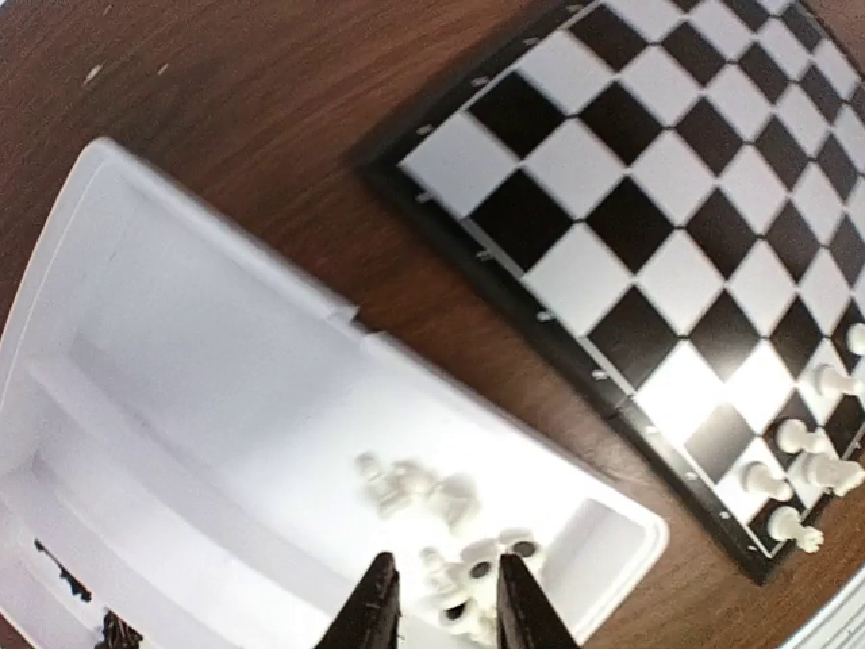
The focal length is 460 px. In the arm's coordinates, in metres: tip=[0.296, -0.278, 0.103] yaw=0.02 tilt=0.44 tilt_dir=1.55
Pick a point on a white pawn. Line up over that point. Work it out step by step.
White pawn: at (794, 438)
Where the gripper would land: (445, 470)
Offset right in the image: about 0.161 m
Offset up in the image: about 0.008 m
Image right, in the arm's axes = (cos(yaw), sin(yaw)) = (cos(0.02), sin(0.02)) = (1.000, 0.020)
Image up, in the arm's axes = (-sin(yaw), cos(yaw)) = (-0.020, 1.000)
Move = offset right * image right + offset up * image up = 0.161 * (1.000, 0.020) + 0.008 * (-0.020, 1.000) = (0.161, 0.011) m
Goal = tip + move = (0.296, -0.278) + (0.161, 0.011) = (0.457, -0.267) m
Distance to move = sqrt(0.161^2 + 0.011^2) = 0.161 m
Lined up before moving (within 0.02 m)? 0.161 >= 0.02, so no
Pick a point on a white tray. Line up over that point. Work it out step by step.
White tray: at (196, 395)
Where the gripper would land: (445, 470)
Offset right in the image: about -0.109 m
Offset up in the image: about 0.029 m
Image right, in the arm's axes = (cos(yaw), sin(yaw)) = (cos(0.02), sin(0.02)) = (1.000, 0.020)
Image up, in the arm's axes = (-sin(yaw), cos(yaw)) = (-0.020, 1.000)
Move = offset right * image right + offset up * image up = -0.109 * (1.000, 0.020) + 0.029 * (-0.020, 1.000) = (-0.110, 0.027) m
Goal = tip + move = (0.296, -0.278) + (-0.110, 0.027) = (0.186, -0.251) m
Distance to move = sqrt((-0.110)^2 + 0.027^2) = 0.113 m
Lined up before moving (within 0.02 m)? 0.113 >= 0.02, so no
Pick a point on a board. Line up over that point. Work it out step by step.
Board: at (635, 169)
Where the gripper would land: (445, 470)
Offset right in the image: about 0.077 m
Offset up in the image: about 0.122 m
Image right, in the arm's axes = (cos(yaw), sin(yaw)) = (cos(0.02), sin(0.02)) = (1.000, 0.020)
Image up, in the arm's axes = (-sin(yaw), cos(yaw)) = (-0.020, 1.000)
Move = offset right * image right + offset up * image up = 0.077 * (1.000, 0.020) + 0.122 * (-0.020, 1.000) = (0.075, 0.124) m
Goal = tip + move = (0.296, -0.278) + (0.075, 0.124) = (0.371, -0.154) m
Distance to move = sqrt(0.075^2 + 0.124^2) = 0.145 m
Lined up before moving (within 0.02 m)? 0.145 >= 0.02, so no
